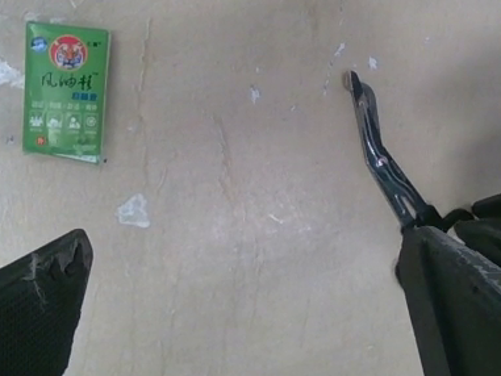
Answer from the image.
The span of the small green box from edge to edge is 1.3 in.
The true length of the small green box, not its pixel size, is 2.2 in.
